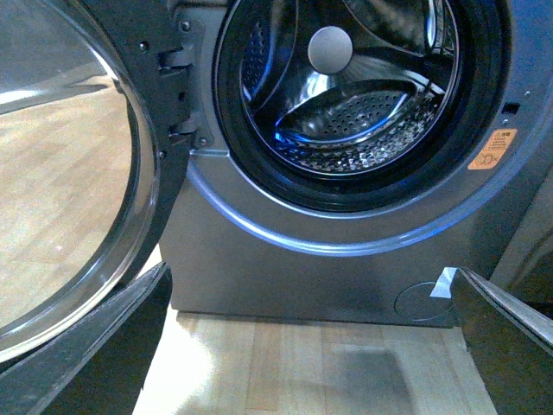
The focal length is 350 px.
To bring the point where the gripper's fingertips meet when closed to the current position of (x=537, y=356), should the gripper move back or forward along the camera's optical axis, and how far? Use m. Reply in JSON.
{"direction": "back", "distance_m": 0.031}

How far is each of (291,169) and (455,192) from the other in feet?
0.863

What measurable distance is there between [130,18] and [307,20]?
0.551 meters

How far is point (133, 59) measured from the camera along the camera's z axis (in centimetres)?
33.7

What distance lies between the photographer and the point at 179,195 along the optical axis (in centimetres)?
55.2

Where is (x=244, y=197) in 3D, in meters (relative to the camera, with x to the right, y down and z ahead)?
(-0.052, -0.024, 0.554)

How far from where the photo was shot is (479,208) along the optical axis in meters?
0.534

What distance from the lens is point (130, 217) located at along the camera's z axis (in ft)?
1.310

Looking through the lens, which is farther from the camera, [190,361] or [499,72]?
[190,361]

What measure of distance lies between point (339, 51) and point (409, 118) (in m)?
0.240

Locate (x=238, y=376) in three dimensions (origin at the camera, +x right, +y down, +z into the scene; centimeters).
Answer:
(-7.1, 30.4, 63.7)

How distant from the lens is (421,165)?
0.548 meters

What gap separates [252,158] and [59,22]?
324 millimetres

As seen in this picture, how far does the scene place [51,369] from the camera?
0.061 metres

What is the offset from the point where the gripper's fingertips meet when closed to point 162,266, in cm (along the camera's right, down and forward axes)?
(-4.2, -0.3, -0.5)

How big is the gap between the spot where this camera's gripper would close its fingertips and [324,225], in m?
0.476

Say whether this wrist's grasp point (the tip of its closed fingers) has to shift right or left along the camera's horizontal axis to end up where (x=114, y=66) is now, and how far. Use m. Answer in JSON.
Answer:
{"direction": "left", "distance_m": 0.135}

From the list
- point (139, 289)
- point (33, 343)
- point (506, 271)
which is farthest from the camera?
point (506, 271)

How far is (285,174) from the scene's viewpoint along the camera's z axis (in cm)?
58.2

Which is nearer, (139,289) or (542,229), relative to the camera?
(139,289)

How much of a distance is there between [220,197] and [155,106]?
20.1 cm

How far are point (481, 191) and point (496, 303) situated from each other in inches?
20.11

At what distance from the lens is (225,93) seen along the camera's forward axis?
46.6cm

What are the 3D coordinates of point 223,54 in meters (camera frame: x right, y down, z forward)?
(-0.067, -0.199, 0.434)

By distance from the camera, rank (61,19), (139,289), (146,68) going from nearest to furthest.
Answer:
1. (139,289)
2. (61,19)
3. (146,68)

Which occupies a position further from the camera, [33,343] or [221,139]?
[221,139]

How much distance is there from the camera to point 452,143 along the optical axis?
502 millimetres
